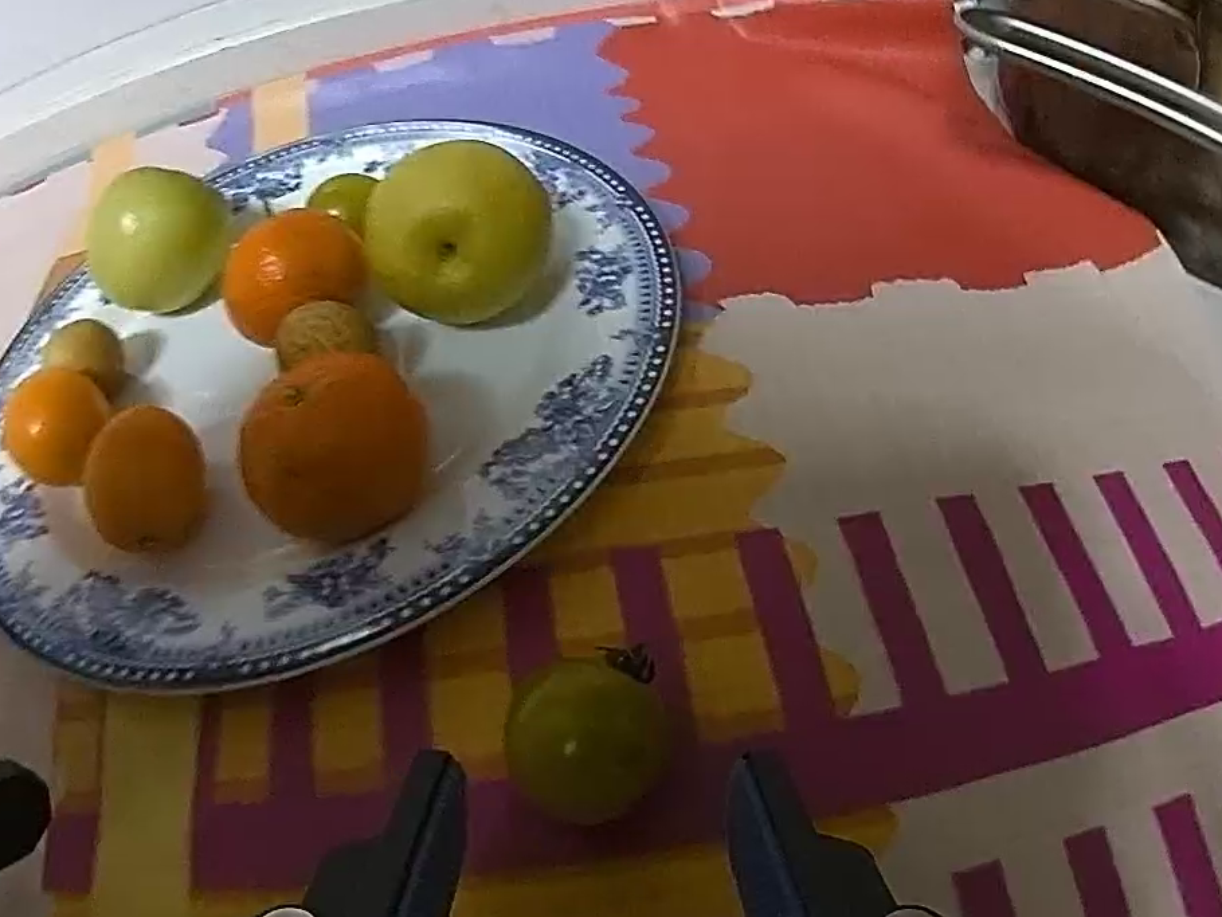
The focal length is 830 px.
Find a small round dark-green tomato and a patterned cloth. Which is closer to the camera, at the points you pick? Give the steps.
Small round dark-green tomato: pixel (587, 739), depth ~ 13.0 cm
Patterned cloth: pixel (954, 526), depth ~ 17.1 cm
Compare the depths: 13.0 < 17.1
Closer to the camera: small round dark-green tomato
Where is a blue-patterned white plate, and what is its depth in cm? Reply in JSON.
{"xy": [535, 399], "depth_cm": 19.1}
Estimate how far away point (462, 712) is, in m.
0.158
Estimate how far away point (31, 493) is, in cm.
19.3
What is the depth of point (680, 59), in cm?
29.8
